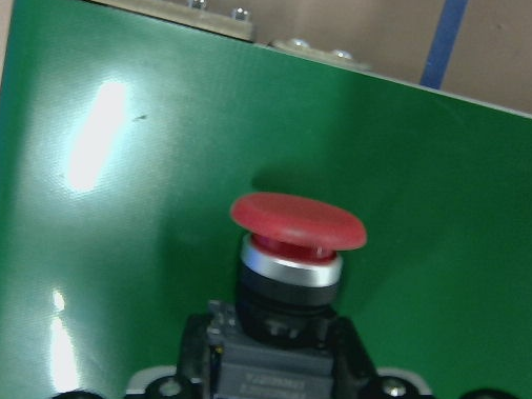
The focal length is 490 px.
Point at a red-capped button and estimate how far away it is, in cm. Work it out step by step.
Position in the image: (315, 227)
Opposite edges: (231, 213), (365, 242)
Span in the image = sqrt((365 - 231)^2 + (242 - 213)^2) = 137 px
True span ≈ 4.0 cm
Depth = focal length * true span / span in the image = 490 * 4.0 / 137 = 14.3 cm
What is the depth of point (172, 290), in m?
0.173
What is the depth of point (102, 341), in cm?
17.7
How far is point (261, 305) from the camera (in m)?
0.139
